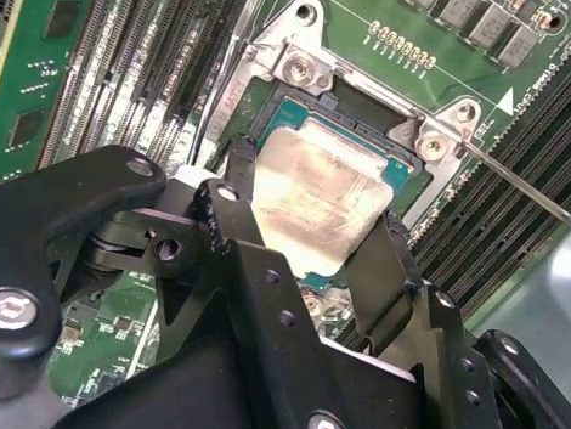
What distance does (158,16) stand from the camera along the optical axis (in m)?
0.13

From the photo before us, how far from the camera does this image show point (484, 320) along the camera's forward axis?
0.613 ft

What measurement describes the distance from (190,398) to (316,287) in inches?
4.16

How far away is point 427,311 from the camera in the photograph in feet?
0.36

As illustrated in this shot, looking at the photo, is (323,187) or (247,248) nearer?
(247,248)

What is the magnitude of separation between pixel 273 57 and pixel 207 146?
33mm

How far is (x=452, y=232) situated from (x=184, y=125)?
9.5 centimetres

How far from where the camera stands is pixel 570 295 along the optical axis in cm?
16.4

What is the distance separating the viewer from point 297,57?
129 mm

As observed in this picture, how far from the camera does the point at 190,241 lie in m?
0.10

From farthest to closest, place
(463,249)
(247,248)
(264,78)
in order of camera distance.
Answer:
(463,249) > (264,78) > (247,248)

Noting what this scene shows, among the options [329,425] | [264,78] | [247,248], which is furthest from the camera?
[264,78]

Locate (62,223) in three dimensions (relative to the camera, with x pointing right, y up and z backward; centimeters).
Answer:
(-3.7, -0.1, -7.9)

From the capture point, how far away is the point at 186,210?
0.364 feet

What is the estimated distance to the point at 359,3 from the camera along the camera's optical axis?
12.8cm

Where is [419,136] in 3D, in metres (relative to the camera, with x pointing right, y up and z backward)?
(0.039, 0.023, -0.142)

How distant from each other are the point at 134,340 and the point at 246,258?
0.12m

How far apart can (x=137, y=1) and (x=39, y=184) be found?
6.3 centimetres

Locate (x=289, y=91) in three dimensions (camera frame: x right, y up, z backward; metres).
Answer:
(0.001, 0.034, -0.136)

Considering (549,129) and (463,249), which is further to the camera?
(463,249)

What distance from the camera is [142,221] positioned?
101 millimetres

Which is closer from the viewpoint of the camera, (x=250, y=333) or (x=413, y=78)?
(x=250, y=333)

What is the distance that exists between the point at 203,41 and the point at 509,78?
0.09 metres
